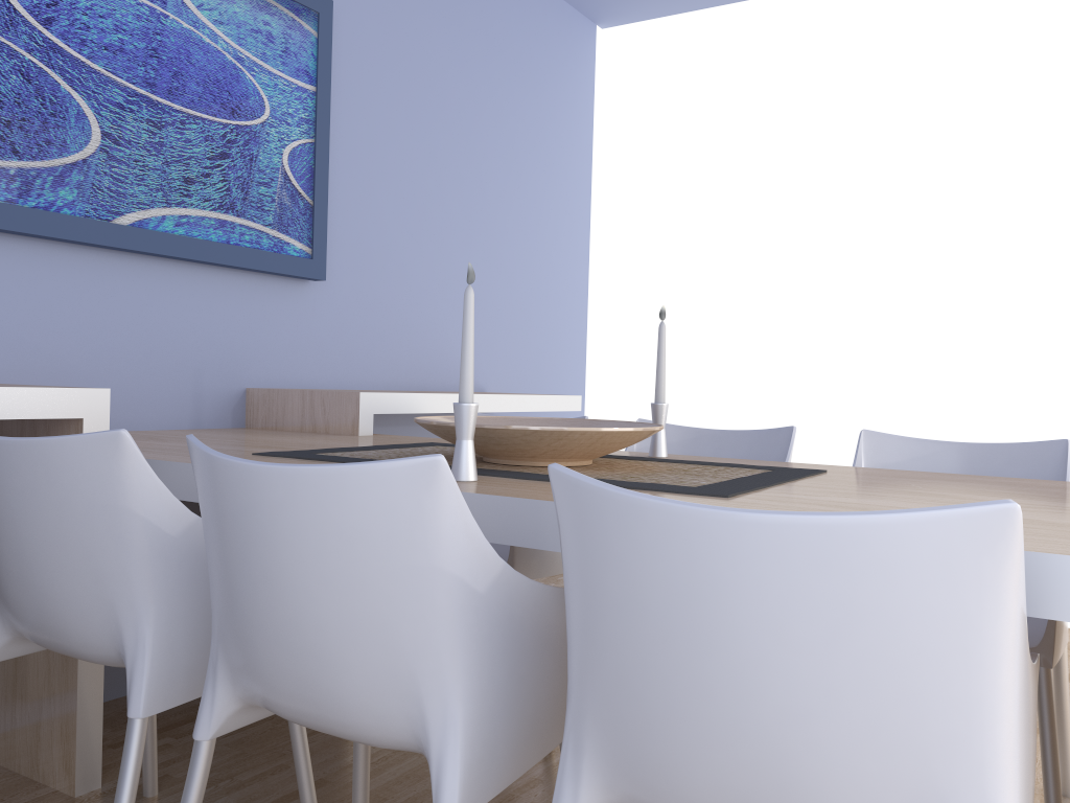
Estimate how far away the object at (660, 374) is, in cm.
212.4
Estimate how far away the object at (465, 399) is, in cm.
147.6
